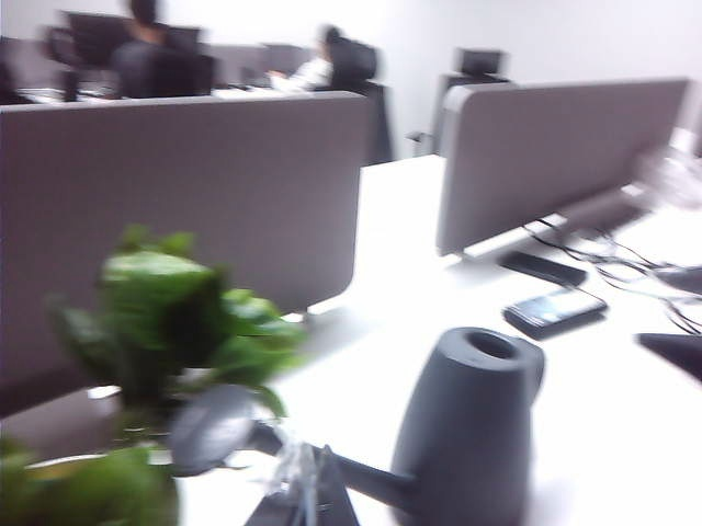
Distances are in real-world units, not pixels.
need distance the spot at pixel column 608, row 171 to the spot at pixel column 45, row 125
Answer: The spot at pixel column 608, row 171 and the spot at pixel column 45, row 125 sit about 122.2 centimetres from each other.
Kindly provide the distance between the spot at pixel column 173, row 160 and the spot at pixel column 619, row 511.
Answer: Measured in 3D, the distance from the spot at pixel column 173, row 160 to the spot at pixel column 619, row 511 is 58.0 centimetres.
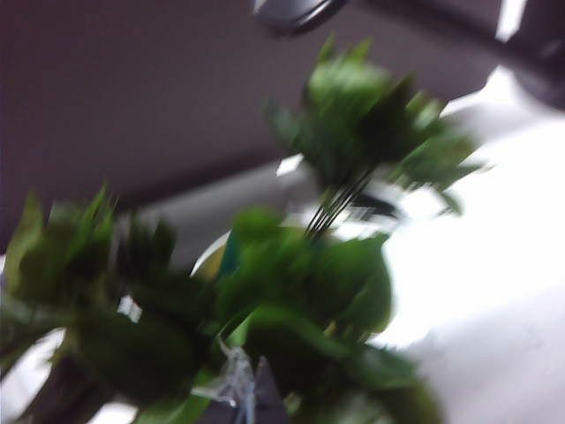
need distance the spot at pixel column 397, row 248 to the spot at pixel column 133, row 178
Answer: The spot at pixel column 397, row 248 and the spot at pixel column 133, row 178 sit about 35.8 centimetres from each other.
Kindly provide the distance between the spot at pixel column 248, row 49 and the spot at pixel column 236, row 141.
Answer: Measured in 3D, the distance from the spot at pixel column 248, row 49 to the spot at pixel column 236, row 141 is 12.5 centimetres.
